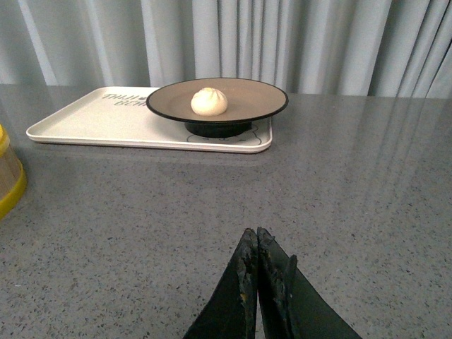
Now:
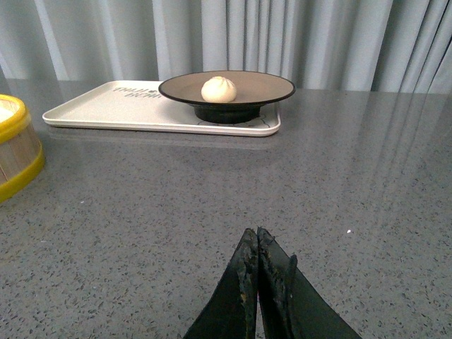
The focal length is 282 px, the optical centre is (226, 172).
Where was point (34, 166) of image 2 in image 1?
[13, 194]
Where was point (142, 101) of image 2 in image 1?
[131, 111]
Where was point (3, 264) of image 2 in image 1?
out of view
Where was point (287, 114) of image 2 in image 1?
[279, 125]
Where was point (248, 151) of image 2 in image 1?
[237, 171]
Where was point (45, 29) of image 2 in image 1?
[31, 33]
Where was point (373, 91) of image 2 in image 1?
[370, 96]
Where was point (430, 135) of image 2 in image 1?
[427, 149]
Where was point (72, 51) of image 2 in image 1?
[60, 55]
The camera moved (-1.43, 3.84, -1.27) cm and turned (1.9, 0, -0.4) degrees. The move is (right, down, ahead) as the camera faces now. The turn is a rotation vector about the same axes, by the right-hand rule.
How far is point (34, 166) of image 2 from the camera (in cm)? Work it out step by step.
In image 1: (13, 194)
Lens distortion: small
Without the rotation = (13, 194) rotated by (-1.9, 0, 0.4) degrees = (12, 202)
Shift in y = 202 - 166 = 36 px
Pixels from centre = 202 - 172 = 30 px
Depth = (focal length * move down - pixels from centre * move ahead) / shift = (282 * 3.84 - 30 * (-1.27)) / 36 = (1082.88 - (-38.1)) / 36 = 1120.98 / 36 = 31.1 cm
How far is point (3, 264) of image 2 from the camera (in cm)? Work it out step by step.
In image 1: out of view, so can't triangulate
Estimated depth: about 20.5 cm
